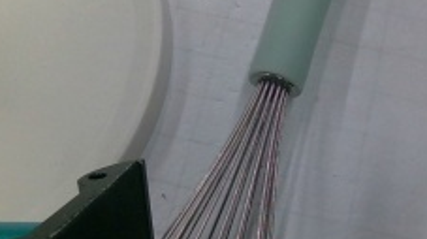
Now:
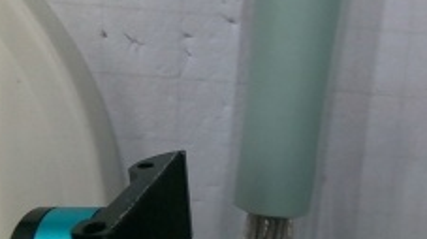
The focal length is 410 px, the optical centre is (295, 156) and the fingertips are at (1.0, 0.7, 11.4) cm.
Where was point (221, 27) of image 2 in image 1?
out of view
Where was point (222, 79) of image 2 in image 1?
[256, 23]
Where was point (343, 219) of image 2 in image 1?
[328, 131]
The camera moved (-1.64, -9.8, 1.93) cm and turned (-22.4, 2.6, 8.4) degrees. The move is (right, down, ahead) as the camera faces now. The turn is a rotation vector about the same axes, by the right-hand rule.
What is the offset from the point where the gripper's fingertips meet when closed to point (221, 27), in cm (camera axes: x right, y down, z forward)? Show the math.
Match in image 1: out of view, so can't triangulate
Depth by eye ≈ 12.6 cm
Right of the camera = (x − centre x) × depth ÷ focal length = (221 − 295) × 12.6 ÷ 410 = -2.3 cm
Down from the camera = (y − centre y) × depth ÷ focal length = (27 − 156) × 12.6 ÷ 410 = -4.0 cm
Offset = (right, down, depth) − fingertips = (-2.3, -4.0, 12.6) − (1.0, 0.7, 11.4) = (-3.3, -4.7, 1.2) cm
Between the fingers? no
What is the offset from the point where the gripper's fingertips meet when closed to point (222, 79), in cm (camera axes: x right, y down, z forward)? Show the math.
Match in image 1: (256, 23)
Lens distortion: small
With the camera's turn undone = (256, 23) rotated by (22.4, -2.6, -8.4) degrees = (187, -182)
Disparity in y = -182 − 79 = -261 px
Pixels from centre = -182 − 156 = -338 px
Depth = (focal length × move down − pixels from centre × move ahead) ÷ disparity = (410 × (-9.8) − (-338) × 1.93) ÷ (-261) = (-4018 − (-652.34)) ÷ (-261) = -3365.66 ÷ (-261) = 12.9 cm
Right of the camera = (x − centre x) × depth ÷ focal length = (222 − 295) × 12.9 ÷ 410 = -2.3 cm
Down from the camera = (y − centre y) × depth ÷ focal length = (79 − 156) × 12.9 ÷ 410 = -2.4 cm
Offset = (right, down, depth) − fingertips = (-2.3, -2.4, 12.9) − (1.0, 0.7, 11.4) = (-3.3, -3.1, 1.5) cm
Between the fingers? no
